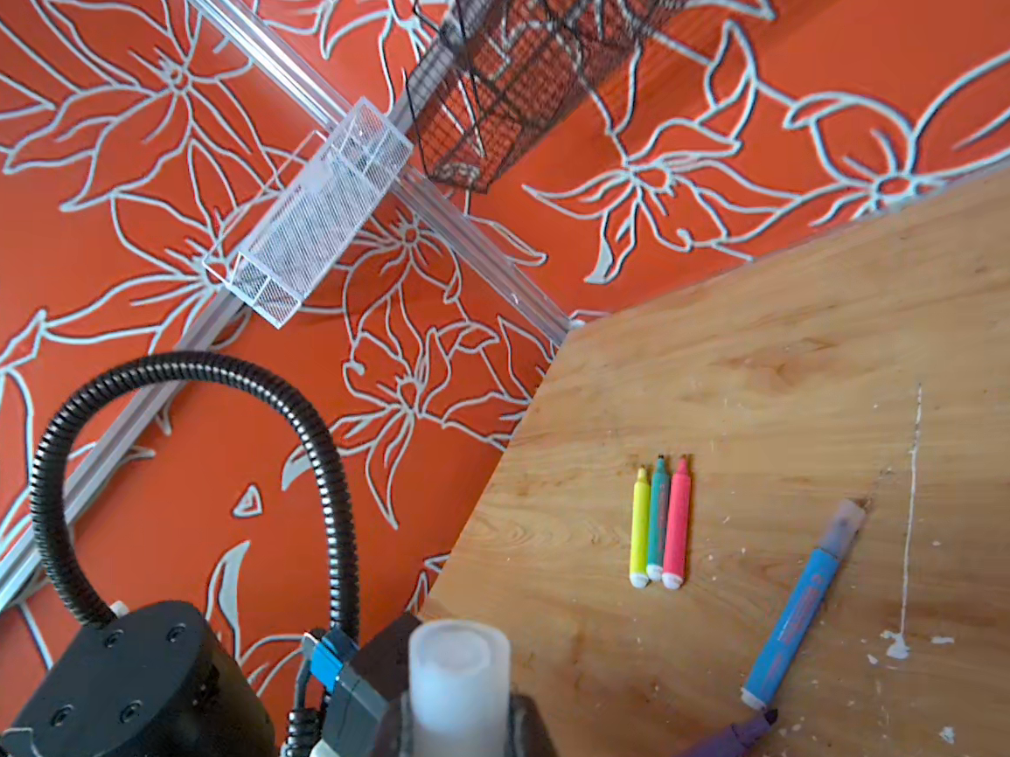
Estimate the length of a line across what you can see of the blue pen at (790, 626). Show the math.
Real size ≈ 13.5 cm
Opposite edges: (750, 707), (854, 503)
Size in pixels = √((854 − 750)² + (707 − 503)²) = 229 px
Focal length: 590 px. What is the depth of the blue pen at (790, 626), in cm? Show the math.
Distance = focal length × real size ÷ size in pixels = 590 × 13.5 ÷ 229 = 34.8 cm
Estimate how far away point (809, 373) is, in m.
0.478
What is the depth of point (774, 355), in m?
0.525
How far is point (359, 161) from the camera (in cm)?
73.0
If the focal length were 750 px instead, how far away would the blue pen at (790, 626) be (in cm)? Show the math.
Distance = focal length × real size ÷ size in pixels = 750 × 13.5 ÷ 229 = 44.2 cm
